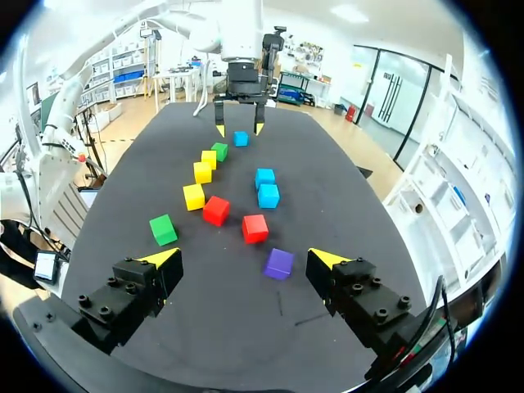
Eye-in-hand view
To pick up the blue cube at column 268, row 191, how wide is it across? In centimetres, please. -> 3.6
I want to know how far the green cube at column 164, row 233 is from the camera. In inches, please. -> 8.1
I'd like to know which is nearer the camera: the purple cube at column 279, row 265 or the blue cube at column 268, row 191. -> purple cube
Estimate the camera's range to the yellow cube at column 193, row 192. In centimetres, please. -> 26.5
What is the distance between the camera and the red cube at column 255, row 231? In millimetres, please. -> 232
